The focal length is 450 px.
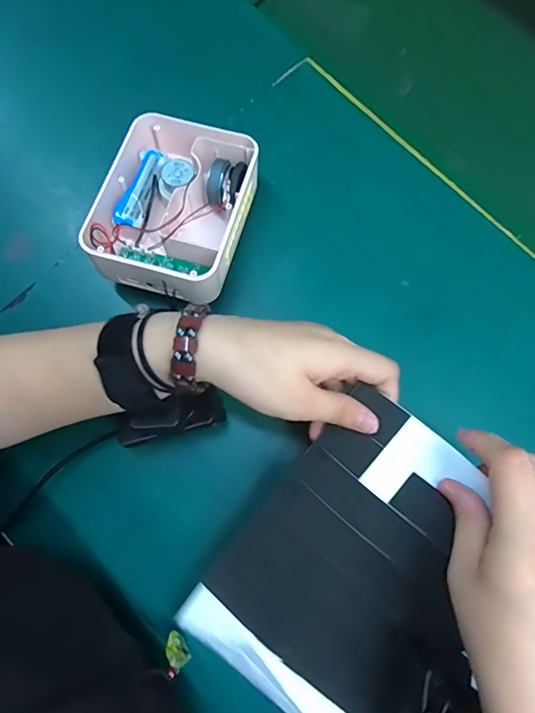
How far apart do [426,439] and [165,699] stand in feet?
0.65

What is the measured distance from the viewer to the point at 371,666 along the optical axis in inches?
9.97

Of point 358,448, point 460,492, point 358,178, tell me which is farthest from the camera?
point 358,178

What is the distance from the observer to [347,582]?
0.28 meters

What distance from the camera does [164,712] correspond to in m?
0.23

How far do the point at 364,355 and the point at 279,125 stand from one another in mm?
242

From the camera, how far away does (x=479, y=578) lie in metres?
0.20

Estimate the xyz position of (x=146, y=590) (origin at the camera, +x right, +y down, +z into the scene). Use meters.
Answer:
(-0.084, 0.161, 0.304)

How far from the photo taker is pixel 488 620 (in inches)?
7.75

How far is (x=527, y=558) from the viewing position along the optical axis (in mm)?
190

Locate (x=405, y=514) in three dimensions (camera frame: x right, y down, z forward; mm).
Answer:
(79, 91, 255)

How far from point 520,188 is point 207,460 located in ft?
1.12

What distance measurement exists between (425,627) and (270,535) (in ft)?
0.34

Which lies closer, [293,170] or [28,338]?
[28,338]

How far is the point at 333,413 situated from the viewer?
0.839 ft

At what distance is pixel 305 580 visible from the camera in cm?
28.3

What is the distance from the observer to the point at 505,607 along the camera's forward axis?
19.2cm

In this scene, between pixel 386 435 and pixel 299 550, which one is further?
pixel 299 550

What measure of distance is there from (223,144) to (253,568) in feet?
0.99

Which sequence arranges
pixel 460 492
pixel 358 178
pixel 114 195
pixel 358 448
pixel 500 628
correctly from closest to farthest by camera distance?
pixel 500 628, pixel 460 492, pixel 358 448, pixel 114 195, pixel 358 178

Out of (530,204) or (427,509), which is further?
(530,204)

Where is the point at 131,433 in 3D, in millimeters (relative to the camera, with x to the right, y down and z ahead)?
(-91, 52, 296)

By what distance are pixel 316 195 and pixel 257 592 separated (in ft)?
0.98
